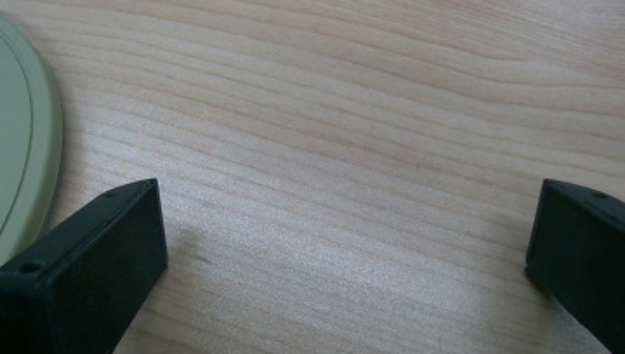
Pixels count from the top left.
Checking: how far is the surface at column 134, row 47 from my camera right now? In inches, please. 5.0 inches
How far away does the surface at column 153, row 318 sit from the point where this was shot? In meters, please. 0.091 meters
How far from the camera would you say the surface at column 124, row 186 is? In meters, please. 0.079 meters
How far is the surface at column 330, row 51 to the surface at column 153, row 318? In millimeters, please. 94 millimeters
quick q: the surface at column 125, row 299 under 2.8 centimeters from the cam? no
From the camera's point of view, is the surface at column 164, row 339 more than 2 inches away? yes
